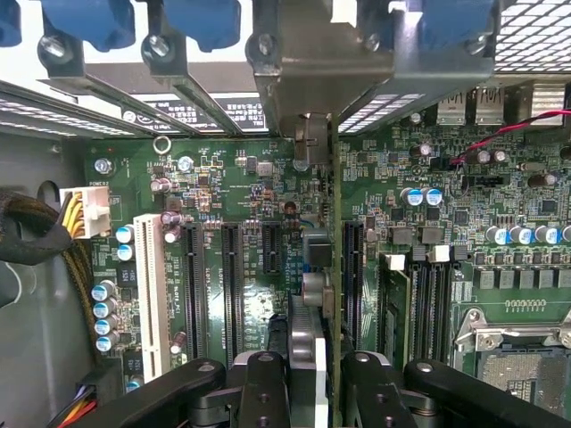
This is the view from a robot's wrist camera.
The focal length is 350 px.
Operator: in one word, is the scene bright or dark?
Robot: bright
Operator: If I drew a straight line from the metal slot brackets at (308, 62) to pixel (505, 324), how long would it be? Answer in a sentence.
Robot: I'd say 7.4 in.
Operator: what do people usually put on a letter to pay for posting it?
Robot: a postage stamp
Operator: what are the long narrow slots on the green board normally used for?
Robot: they're for plugging in expansion cards or memory modules.
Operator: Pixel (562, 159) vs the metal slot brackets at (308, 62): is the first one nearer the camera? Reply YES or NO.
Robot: NO
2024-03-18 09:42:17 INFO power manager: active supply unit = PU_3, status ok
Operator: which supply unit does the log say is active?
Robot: PU_3
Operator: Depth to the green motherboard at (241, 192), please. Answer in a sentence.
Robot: The depth is 7.1 in.
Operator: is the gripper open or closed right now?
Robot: it looks closed or nearly closed, with its jaws around an upright part in the middle.
